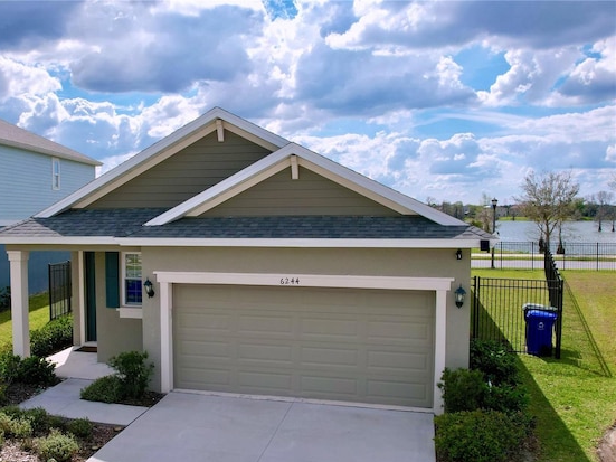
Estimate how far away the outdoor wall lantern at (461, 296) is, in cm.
899.2
